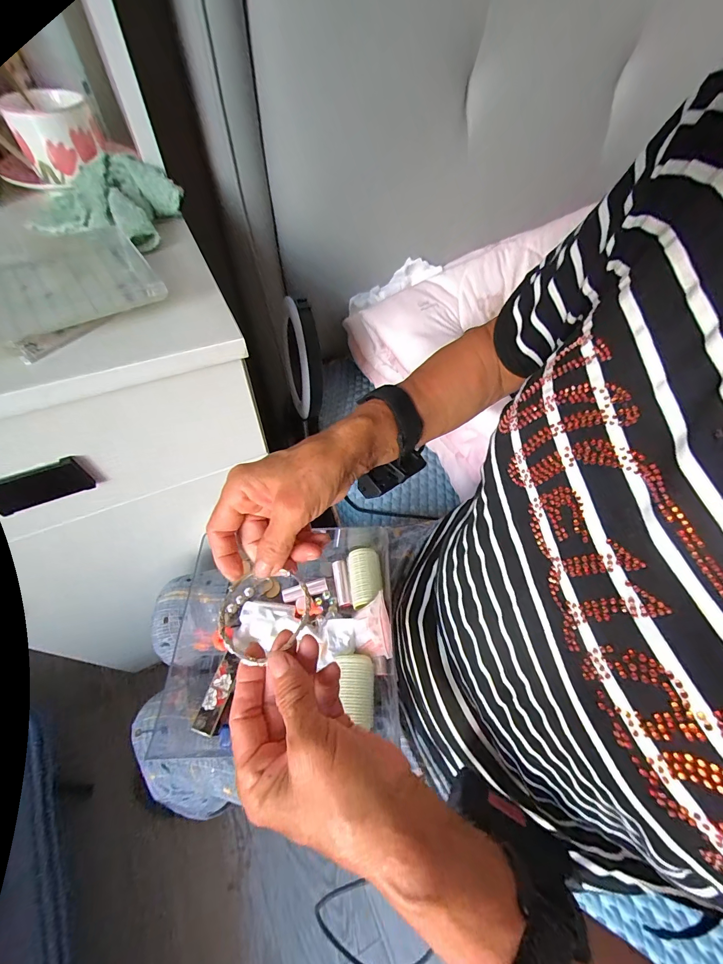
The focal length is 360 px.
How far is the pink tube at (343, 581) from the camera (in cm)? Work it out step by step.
Opposite edges: (338, 559), (345, 608)
Physical size ≈ 5.7 cm
Size in the image = √((345 − 338)² + (608 − 559)²) = 49 px
Depth = focal length × physical size ÷ size in the image = 360 × 5.7 ÷ 49 = 41.9 cm
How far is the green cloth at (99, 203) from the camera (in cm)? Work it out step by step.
Opposite edges: (52, 192), (176, 218)
Physical size ≈ 11.9 cm
Size in the image = √((176 − 52)² + (218 − 192)²) = 127 px
Depth = focal length × physical size ÷ size in the image = 360 × 11.9 ÷ 127 = 33.7 cm
